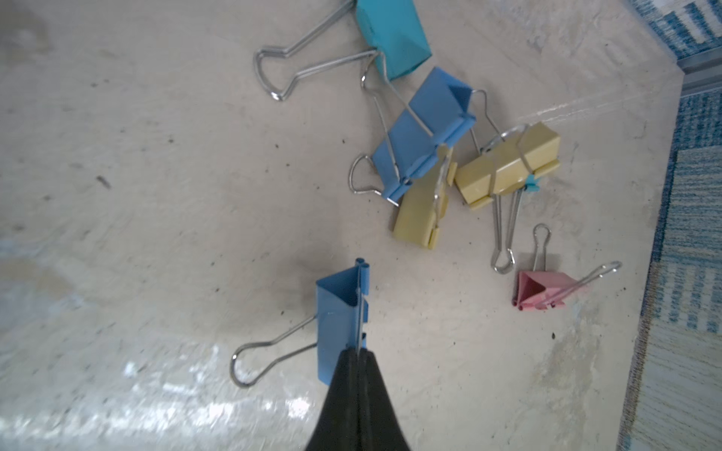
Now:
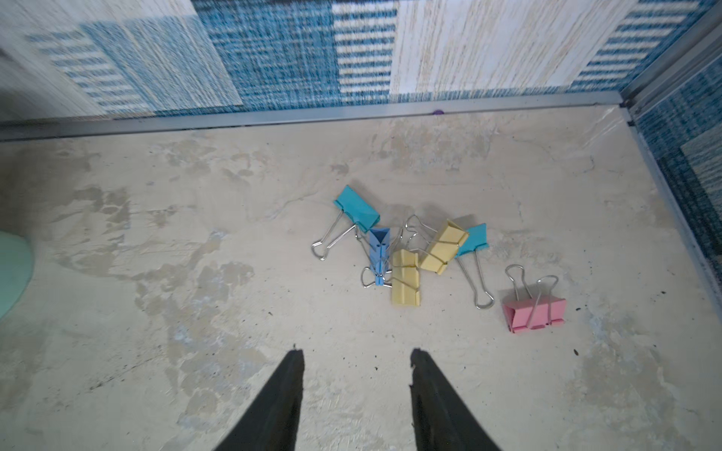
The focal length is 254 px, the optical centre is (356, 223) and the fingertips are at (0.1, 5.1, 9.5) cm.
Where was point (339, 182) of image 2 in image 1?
out of view
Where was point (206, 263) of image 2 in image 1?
out of view
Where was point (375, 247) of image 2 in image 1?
[447, 117]
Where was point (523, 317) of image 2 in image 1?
[545, 295]
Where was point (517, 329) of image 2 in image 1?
[525, 306]
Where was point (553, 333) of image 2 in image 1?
[545, 313]
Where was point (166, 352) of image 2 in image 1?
out of view
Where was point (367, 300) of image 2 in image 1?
[350, 218]
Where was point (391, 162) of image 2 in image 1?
out of view
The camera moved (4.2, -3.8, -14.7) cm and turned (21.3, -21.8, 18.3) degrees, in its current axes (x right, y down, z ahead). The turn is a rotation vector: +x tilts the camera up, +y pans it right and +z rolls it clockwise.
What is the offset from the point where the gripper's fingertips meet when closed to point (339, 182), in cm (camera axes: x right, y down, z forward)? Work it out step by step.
In image 1: out of view, so can't triangulate
Depth ≈ 31.3 cm
Right of the camera ≈ -2.2 cm
Down from the camera ≈ -4.7 cm
Offset = (right, down, depth) − fingertips = (-2.2, -4.7, 31.3) − (0.1, 5.1, 9.5) = (-2.3, -9.8, 21.8) cm
Between the fingers? no
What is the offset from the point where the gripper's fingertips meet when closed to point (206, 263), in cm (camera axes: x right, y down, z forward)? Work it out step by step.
In image 1: out of view, so can't triangulate
Depth ≈ 28.5 cm
Right of the camera ≈ -16.9 cm
Down from the camera ≈ 4.2 cm
Offset = (right, down, depth) − fingertips = (-16.9, 4.2, 28.5) − (0.1, 5.1, 9.5) = (-17.0, -0.9, 19.0) cm
Between the fingers? no
